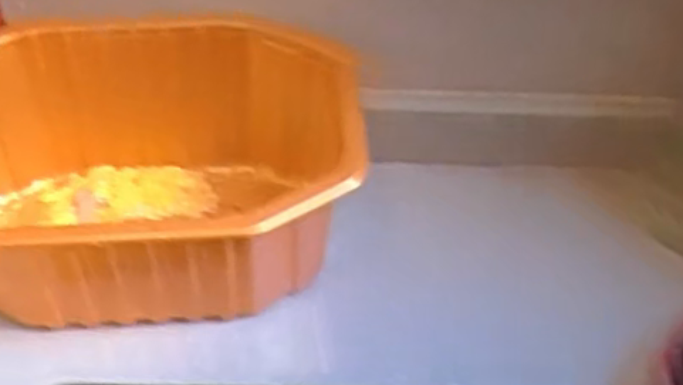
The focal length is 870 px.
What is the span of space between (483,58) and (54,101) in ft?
0.91

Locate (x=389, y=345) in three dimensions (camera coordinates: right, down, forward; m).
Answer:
(0.028, 0.091, 0.514)

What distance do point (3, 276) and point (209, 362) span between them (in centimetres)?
12.7

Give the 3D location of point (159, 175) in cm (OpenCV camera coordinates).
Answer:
(-12.3, -1.1, 58.7)

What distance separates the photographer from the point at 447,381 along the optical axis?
0.49 meters

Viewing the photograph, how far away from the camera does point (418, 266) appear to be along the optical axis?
1.839 ft

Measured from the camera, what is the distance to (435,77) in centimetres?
57.4

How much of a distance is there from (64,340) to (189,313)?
0.07 metres

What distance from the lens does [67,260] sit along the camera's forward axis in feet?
1.46

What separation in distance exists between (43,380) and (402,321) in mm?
211

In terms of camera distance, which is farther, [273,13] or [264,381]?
[273,13]

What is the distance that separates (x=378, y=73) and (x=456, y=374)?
200mm

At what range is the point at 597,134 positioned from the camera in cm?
58.7

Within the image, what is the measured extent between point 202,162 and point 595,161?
0.874 feet

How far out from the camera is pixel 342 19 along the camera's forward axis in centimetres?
54.6

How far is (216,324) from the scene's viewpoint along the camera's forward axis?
51.2cm

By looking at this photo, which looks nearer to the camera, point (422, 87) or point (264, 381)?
point (264, 381)

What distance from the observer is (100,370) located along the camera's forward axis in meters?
0.49

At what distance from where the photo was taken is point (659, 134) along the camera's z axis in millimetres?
571

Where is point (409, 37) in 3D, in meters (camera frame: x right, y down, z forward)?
(0.043, -0.097, 0.553)
